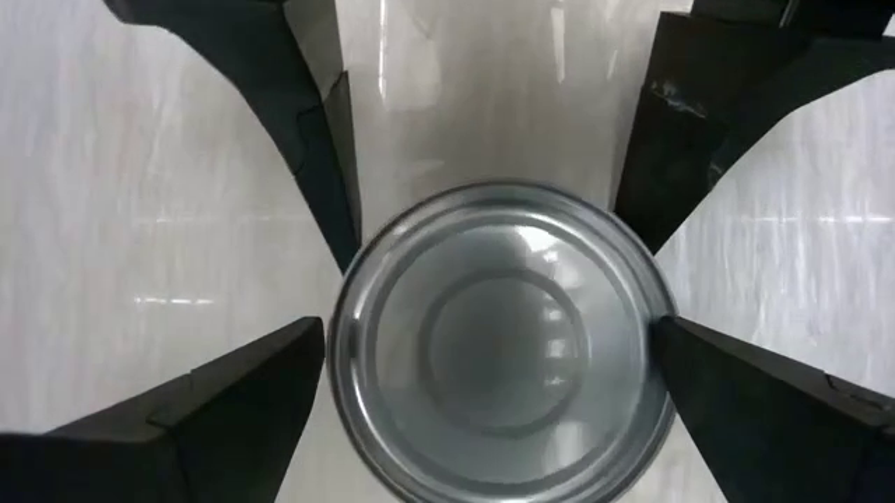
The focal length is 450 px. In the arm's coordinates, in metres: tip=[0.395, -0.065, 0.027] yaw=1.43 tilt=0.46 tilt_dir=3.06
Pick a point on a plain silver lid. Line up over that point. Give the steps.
Plain silver lid: pixel (505, 404)
Going straight down, the gripper lands at: (493, 335)
Offset right in the image ≈ 0.002 m
Offset up in the image ≈ -0.015 m
Image right, in the arm's axes = (cos(yaw), sin(yaw)) = (cos(1.43), sin(1.43)) = (0.140, 0.990)
Image up, in the arm's axes = (-sin(yaw), cos(yaw)) = (-0.990, 0.140)
Move = offset right × image right + offset up × image up = 0.002 × (0.140, 0.990) + (-0.015) × (-0.990, 0.140) = (0.015, 0.000) m
New position = tip + move = (0.395, -0.065) + (0.015, 0.000) = (0.410, -0.065) m
Distance to move = √(0.015² + 0.000²) = 0.015 m
Lined up to begin with (within 0.02 m)? 0.015 < 0.02, so yes
